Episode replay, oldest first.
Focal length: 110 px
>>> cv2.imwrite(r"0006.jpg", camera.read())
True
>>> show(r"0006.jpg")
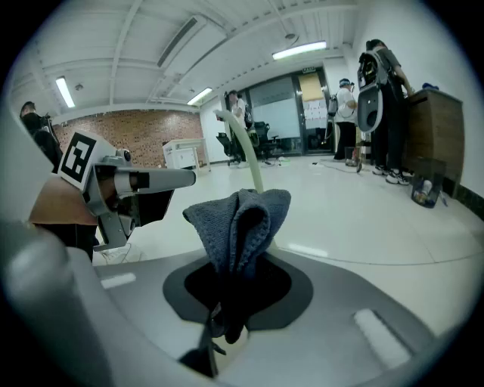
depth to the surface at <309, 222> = 0.41 m
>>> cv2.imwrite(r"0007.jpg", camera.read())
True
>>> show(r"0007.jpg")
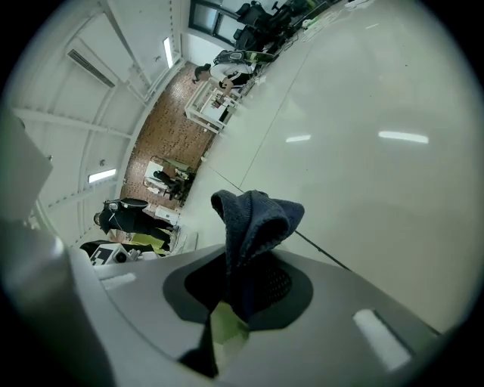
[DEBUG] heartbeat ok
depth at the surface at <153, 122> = 2.88 m
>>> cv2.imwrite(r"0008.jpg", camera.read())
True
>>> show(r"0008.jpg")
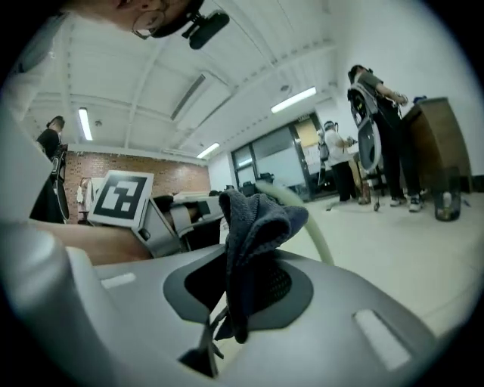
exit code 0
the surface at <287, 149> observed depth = 3.40 m
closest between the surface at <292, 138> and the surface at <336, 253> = the surface at <336, 253>
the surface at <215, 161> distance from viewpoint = 4.93 m
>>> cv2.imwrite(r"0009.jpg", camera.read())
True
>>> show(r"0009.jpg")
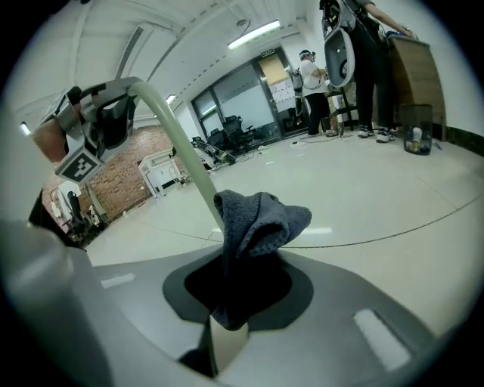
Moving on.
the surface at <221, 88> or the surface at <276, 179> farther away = the surface at <221, 88>
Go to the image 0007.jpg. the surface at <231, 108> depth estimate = 1.52 m
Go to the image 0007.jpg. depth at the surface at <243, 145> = 0.45 m
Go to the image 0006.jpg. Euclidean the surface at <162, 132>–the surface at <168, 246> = 4.33 m
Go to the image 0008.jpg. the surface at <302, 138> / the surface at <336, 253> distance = 3.50 m
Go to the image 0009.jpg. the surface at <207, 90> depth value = 3.13 m
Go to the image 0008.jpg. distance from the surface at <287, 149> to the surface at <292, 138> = 0.39 m
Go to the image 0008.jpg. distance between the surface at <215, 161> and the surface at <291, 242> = 4.74 m
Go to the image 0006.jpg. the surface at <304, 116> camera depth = 2.64 m
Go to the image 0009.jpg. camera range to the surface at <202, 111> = 3.56 m
